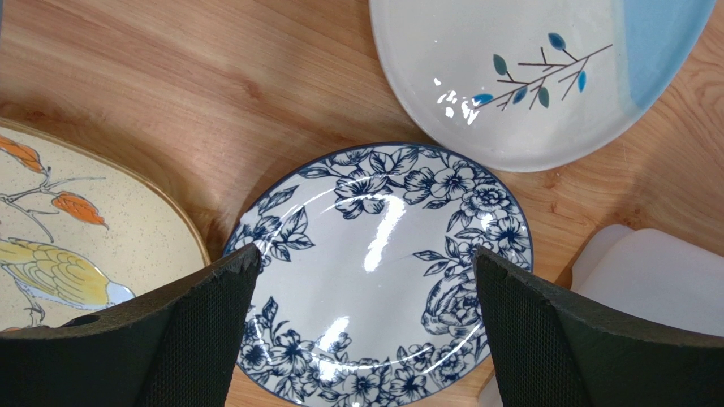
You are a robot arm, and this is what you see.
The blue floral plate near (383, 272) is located 11.2 centimeters from the end effector's fingertips.
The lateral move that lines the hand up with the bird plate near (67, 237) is 17.0 centimeters left.
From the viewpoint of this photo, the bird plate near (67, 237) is 20.6 centimeters away.
